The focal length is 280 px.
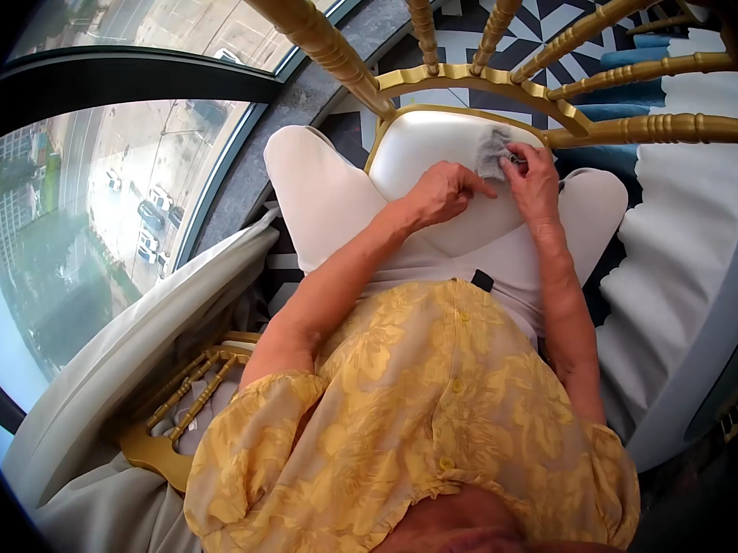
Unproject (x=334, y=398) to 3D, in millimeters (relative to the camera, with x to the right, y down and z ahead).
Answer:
(-29, 101, 217)

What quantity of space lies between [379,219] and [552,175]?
0.26 meters

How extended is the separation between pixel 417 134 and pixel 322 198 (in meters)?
0.19

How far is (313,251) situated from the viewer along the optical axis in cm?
48.2

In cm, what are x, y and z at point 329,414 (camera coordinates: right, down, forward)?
(-3.3, 10.9, 20.3)

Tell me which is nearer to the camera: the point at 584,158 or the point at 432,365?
the point at 432,365

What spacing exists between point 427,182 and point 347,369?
0.25 metres

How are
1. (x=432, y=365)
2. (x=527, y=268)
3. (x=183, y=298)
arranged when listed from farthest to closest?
1. (x=183, y=298)
2. (x=527, y=268)
3. (x=432, y=365)

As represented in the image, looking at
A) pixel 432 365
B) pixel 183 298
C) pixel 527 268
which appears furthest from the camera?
pixel 183 298

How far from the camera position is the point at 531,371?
0.24m

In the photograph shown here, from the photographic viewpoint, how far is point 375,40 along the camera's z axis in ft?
1.81

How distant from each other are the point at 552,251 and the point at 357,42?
70.7 centimetres

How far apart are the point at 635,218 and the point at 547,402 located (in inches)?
18.02

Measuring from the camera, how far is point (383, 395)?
205 mm

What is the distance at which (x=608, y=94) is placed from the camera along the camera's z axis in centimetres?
44.8

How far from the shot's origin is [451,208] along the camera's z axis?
0.34m

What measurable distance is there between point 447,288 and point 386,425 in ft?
0.59

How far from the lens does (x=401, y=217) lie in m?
0.34

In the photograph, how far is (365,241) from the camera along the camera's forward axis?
1.125 feet

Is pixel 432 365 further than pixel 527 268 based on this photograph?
No

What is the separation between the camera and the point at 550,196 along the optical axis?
32.3cm

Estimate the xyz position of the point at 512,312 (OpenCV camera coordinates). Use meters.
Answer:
(0.215, 0.055, 0.386)
